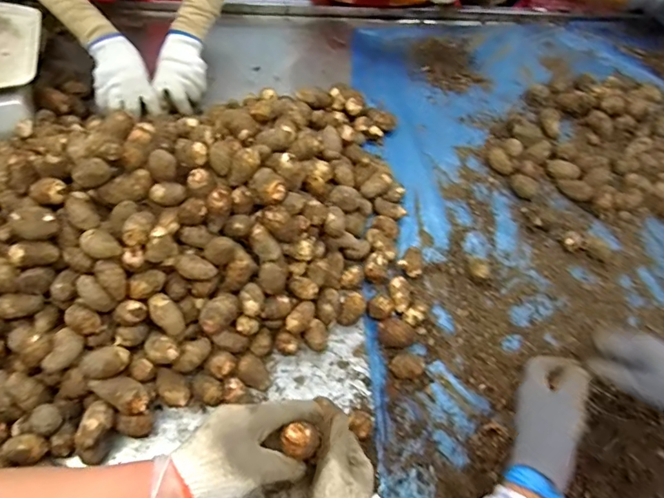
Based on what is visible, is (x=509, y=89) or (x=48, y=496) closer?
(x=48, y=496)

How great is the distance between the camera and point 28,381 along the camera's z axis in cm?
54.4

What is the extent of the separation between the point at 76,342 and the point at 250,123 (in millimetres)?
379

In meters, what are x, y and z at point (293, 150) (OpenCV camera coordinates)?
(-0.058, -0.151, 0.696)

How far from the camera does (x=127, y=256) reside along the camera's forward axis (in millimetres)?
565

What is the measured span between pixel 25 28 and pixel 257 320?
66.0cm

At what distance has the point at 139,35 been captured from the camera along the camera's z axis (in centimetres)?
100.5

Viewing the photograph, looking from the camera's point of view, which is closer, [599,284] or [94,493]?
[94,493]

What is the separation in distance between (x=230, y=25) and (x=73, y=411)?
2.693 ft

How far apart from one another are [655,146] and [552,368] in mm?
573

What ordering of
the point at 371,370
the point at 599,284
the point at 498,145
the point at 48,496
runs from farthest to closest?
the point at 498,145 > the point at 599,284 > the point at 371,370 > the point at 48,496

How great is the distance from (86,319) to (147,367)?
9.5 cm

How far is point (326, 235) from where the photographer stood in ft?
2.311

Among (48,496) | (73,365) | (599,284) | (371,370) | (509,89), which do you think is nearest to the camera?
(48,496)

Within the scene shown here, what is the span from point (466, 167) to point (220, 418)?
618 millimetres

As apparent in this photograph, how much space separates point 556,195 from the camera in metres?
0.812

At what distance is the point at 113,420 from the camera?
0.559 m

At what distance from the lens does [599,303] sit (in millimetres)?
720

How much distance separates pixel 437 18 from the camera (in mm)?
1022

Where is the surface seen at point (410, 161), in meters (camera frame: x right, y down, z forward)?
(0.143, -0.161, 0.842)

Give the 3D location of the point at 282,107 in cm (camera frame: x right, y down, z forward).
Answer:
(-8.2, -23.6, 75.7)

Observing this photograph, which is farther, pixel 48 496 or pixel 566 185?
pixel 566 185

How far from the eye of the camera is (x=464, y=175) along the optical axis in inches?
32.66
